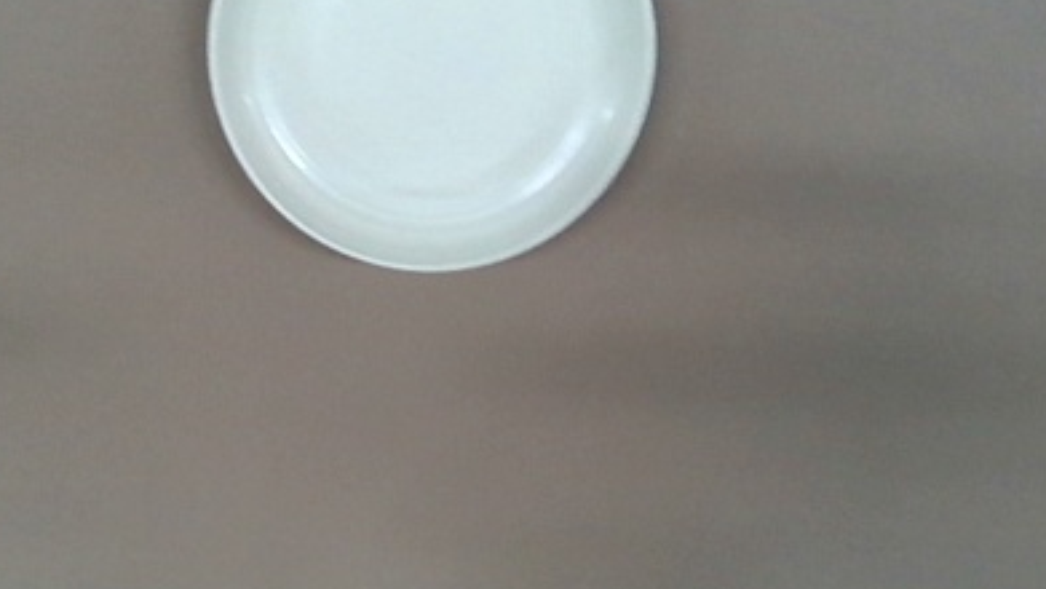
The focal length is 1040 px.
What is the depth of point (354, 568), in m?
0.570
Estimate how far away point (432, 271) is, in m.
0.493
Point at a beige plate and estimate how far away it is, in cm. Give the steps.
Pixel: (432, 44)
Opposite edges: (207, 46), (656, 46)
Apparent size = 656 - 207 = 449 px
Real size ≈ 20.0 cm
Depth = focal length * real size / apparent size = 1040 * 20.0 / 449 = 46.3 cm
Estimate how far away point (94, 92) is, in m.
0.491
